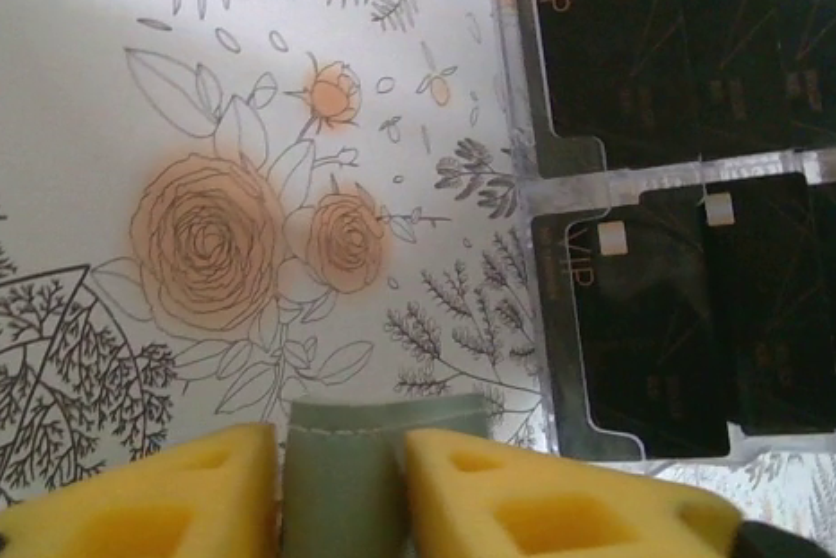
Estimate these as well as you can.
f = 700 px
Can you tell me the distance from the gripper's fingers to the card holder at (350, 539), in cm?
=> 1.1 cm.
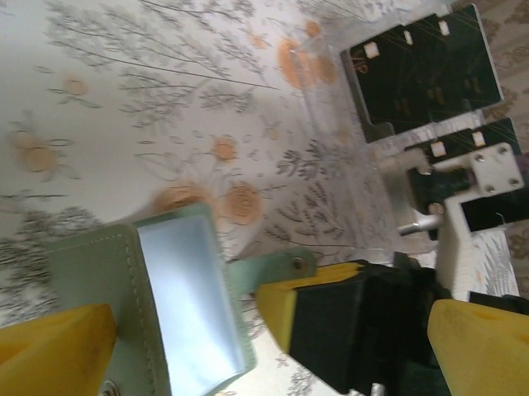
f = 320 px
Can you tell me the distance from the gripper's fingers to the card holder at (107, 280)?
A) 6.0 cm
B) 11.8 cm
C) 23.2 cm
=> A) 6.0 cm
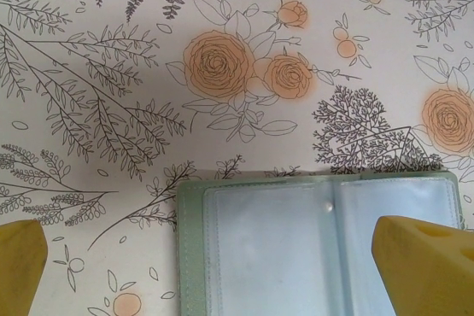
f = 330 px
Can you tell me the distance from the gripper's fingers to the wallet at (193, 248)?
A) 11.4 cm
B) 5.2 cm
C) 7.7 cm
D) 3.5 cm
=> C) 7.7 cm
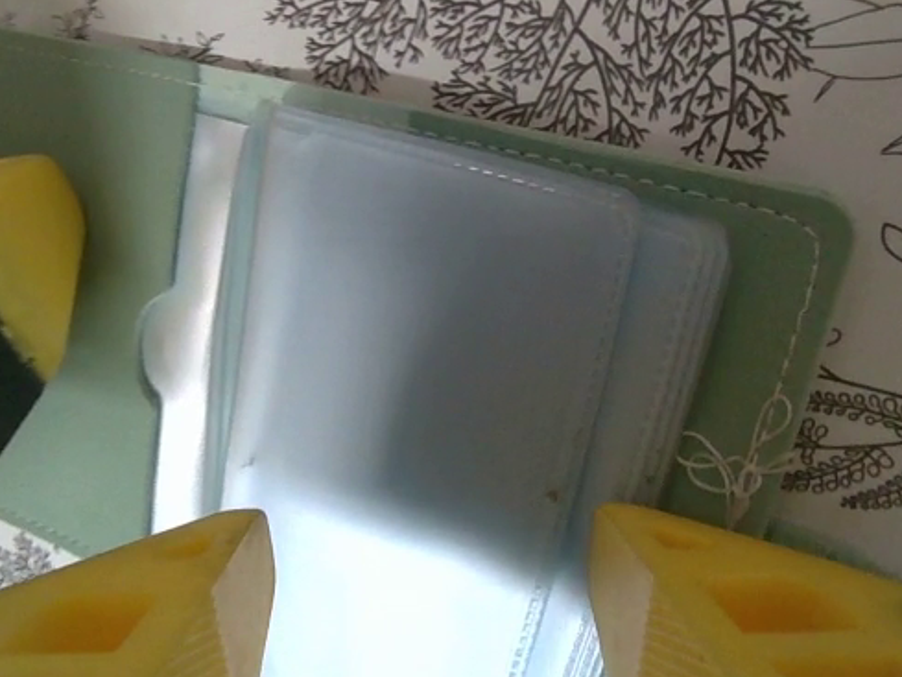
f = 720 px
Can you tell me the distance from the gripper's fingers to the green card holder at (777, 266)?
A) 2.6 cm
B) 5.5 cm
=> B) 5.5 cm
